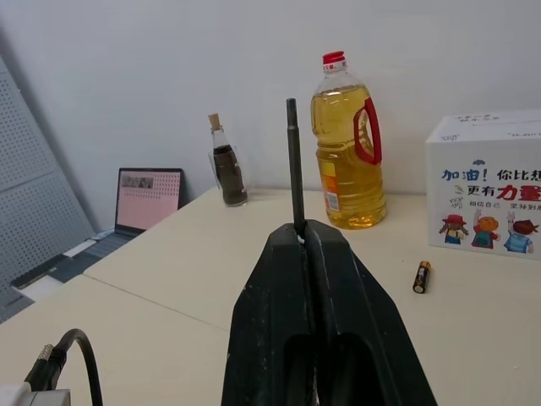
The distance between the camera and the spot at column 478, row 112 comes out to 0.50 m.
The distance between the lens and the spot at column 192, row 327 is 0.43 m.
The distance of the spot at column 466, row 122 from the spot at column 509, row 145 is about 0.10 m.
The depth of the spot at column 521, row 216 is 0.39 m.
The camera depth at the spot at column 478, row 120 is 0.45 m.
